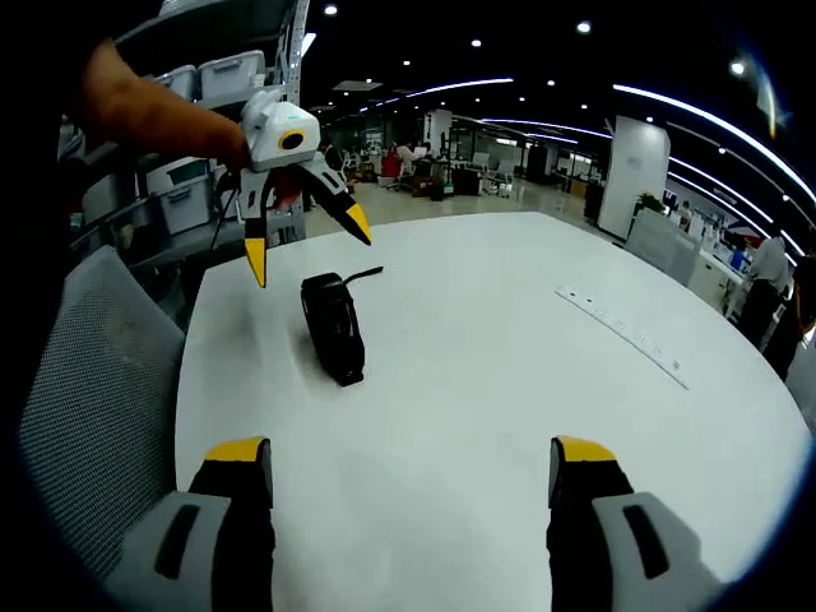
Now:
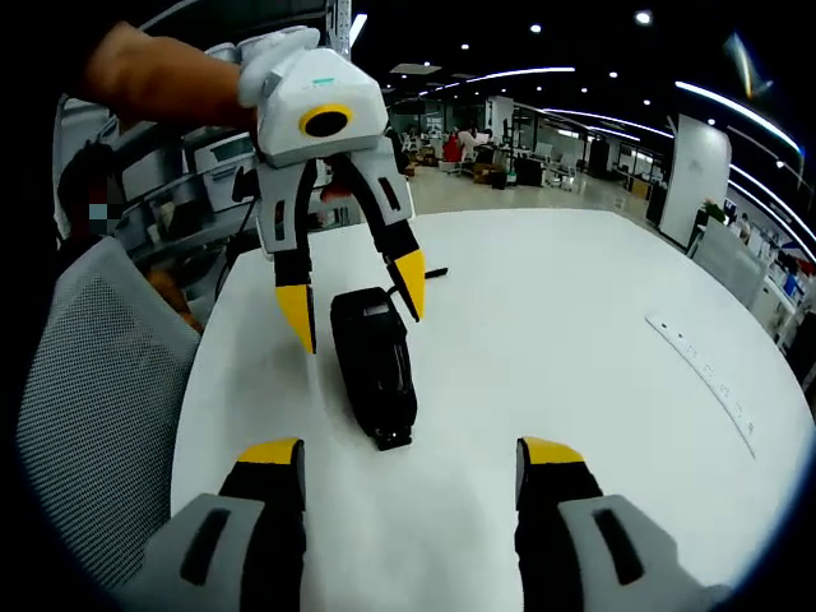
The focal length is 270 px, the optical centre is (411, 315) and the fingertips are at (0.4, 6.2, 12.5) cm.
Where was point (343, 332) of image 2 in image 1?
[315, 300]
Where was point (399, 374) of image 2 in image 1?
[351, 325]
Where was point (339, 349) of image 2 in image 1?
[309, 317]
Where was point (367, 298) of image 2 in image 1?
[326, 279]
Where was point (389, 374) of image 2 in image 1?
[344, 322]
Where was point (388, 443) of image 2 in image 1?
[347, 379]
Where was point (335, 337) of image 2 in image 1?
[306, 307]
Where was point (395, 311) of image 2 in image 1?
[347, 289]
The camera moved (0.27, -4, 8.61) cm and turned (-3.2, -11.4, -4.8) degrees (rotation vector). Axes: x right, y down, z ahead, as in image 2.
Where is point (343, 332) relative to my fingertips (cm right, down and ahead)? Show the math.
Same point in image 1: (315, 300)
Lens distortion: small
Corrected for the turn = (315, 300) rotated by (3.2, 11.4, 4.8) degrees = (374, 280)
Shift in y = 280 - 332 = -52 px
Pixels from centre = 280 - 315 = -35 px
Depth = (focal length × move down - pixels from centre × move ahead) / shift = (270 × (-4) - (-35) × 8.61) / (-52) = (-1080 - (-301.35)) / (-52) = -778.65 / (-52) = 15.0 cm
Right of the camera = (x - centre x) × depth / focal length = (343 - 411) × 15.0 / 270 = -3.8 cm
Down from the camera = (y - centre y) × depth / focal length = (332 - 315) × 15.0 / 270 = 0.9 cm
Offset = (right, down, depth) - fingertips = (-3.8, 0.9, 15.0) - (0.4, 6.2, 12.5) = (-4.2, -5.3, 2.5) cm
Between the fingers? no
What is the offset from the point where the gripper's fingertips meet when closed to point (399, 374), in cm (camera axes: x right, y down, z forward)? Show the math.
Same point in image 1: (351, 325)
Lens distortion: small
Corrected for the turn = (351, 325) rotated by (3.2, 11.4, 4.8) degrees = (406, 307)
Shift in y = 307 - 374 = -67 px
Pixels from centre = 307 - 315 = -8 px
Depth = (focal length × move down - pixels from centre × move ahead) / shift = (270 × (-4) - (-8) × 8.61) / (-67) = (-1080 - (-68.88)) / (-67) = -1011.12 / (-67) = 15.1 cm
Right of the camera = (x - centre x) × depth / focal length = (399 - 411) × 15.1 / 270 = -0.7 cm
Down from the camera = (y - centre y) × depth / focal length = (374 - 315) × 15.1 / 270 = 3.3 cm
Offset = (right, down, depth) - fingertips = (-0.7, 3.3, 15.1) - (0.4, 6.2, 12.5) = (-1.1, -2.9, 2.6) cm
Between the fingers? no
